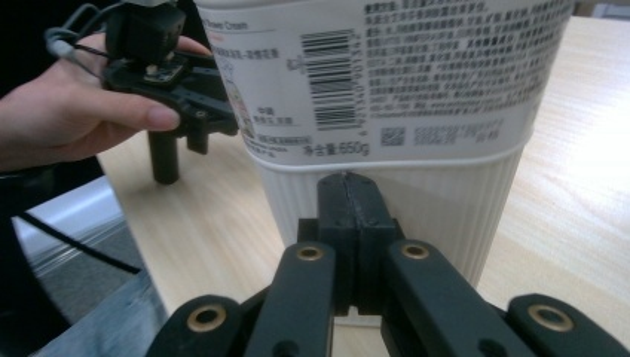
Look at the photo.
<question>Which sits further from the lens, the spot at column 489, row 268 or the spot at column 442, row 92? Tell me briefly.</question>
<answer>the spot at column 489, row 268</answer>
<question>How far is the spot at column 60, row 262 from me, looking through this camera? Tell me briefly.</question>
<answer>I'd estimate 1.145 m.</answer>
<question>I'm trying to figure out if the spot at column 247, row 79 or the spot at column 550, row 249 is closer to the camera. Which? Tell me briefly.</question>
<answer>Pretty sure it's the spot at column 247, row 79.</answer>
